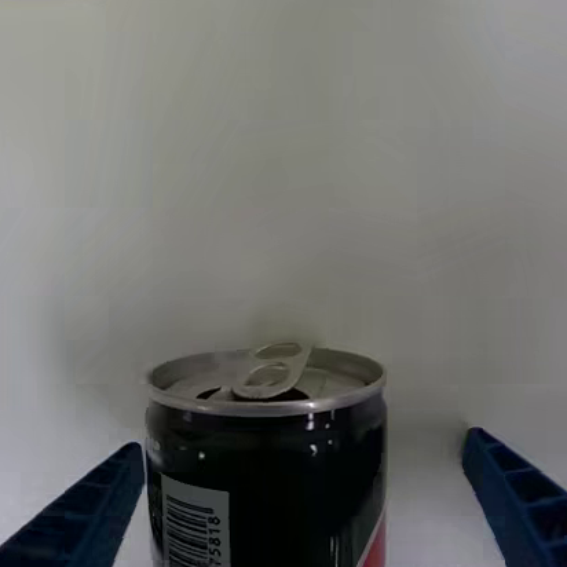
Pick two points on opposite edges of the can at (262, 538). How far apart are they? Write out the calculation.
Physical size ≈ 4.7 cm
Edges: (152, 538), (384, 538)
Apparent size = 384 - 152 = 232 px
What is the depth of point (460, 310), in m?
0.136
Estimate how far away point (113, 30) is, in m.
0.143
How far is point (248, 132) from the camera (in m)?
0.140
